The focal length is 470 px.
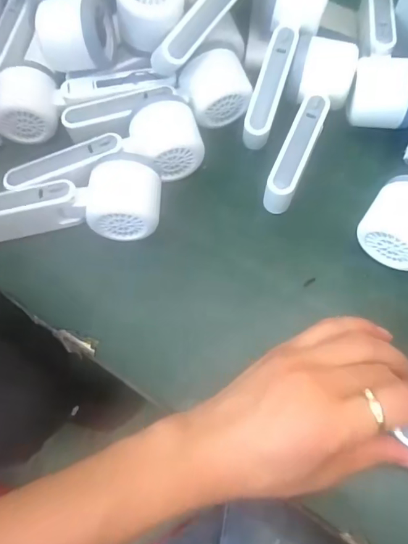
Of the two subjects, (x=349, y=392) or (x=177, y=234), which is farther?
(x=177, y=234)

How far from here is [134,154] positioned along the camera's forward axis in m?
0.39

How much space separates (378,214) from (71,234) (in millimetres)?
252

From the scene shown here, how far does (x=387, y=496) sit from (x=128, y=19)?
1.356 ft

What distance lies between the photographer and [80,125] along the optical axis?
41.4 cm

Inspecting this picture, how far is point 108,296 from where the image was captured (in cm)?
39.0

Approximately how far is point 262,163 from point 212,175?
4.6 cm

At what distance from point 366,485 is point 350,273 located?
159mm

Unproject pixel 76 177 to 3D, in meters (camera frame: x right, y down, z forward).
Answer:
(-0.106, -0.079, 0.389)

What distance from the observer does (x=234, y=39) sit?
44.3cm

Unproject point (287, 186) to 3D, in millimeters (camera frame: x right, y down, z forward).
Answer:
(67, -69, 381)

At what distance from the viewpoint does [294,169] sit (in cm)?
38.6

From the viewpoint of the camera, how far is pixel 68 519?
0.925 feet

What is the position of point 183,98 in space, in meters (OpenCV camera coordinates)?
(-0.018, -0.154, 0.415)

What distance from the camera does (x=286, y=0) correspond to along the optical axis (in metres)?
0.42

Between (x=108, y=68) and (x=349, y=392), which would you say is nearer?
(x=349, y=392)

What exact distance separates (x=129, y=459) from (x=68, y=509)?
0.04 meters

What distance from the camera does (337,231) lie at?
406 mm

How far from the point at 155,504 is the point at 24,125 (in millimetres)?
330

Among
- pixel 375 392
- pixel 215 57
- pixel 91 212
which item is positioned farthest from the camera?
pixel 215 57

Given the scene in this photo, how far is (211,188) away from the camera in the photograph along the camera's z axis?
42.1cm

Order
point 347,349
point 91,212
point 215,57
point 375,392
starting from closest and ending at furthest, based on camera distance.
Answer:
1. point 375,392
2. point 347,349
3. point 91,212
4. point 215,57

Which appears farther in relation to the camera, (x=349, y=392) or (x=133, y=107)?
(x=133, y=107)
